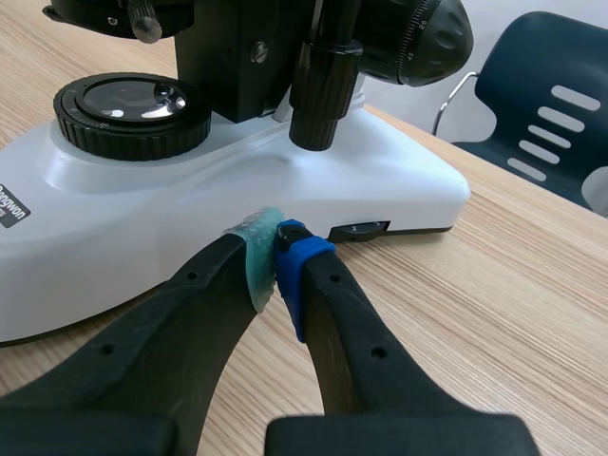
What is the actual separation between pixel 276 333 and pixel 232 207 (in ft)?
0.222

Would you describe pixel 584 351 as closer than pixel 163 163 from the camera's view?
No

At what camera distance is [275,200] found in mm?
186

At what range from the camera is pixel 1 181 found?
151 mm

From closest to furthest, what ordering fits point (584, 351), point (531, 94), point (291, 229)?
1. point (291, 229)
2. point (584, 351)
3. point (531, 94)

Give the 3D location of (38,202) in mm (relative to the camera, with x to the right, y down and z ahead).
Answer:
(-106, -9, 144)

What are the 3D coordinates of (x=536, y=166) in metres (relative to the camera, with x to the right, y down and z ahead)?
(0.616, -0.162, 1.002)

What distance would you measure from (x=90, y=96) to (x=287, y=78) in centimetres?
9.4

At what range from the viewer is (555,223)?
317 millimetres

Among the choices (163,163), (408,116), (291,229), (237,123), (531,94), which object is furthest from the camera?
(408,116)

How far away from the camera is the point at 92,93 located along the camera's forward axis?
160 millimetres

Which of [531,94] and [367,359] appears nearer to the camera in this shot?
[367,359]

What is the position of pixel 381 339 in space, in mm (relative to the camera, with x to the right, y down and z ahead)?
(13, 20, 66)

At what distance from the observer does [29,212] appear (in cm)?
14.1

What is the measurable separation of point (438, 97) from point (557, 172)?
1.230 ft

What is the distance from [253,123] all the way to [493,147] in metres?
1.032

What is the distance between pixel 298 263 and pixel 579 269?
270mm

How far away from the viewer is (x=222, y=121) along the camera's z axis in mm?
189

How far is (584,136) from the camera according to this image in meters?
0.886

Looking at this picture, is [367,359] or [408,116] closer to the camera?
[367,359]

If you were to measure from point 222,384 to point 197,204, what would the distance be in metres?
0.080

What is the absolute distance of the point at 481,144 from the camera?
106.3 cm

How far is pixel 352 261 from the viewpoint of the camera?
0.236 meters
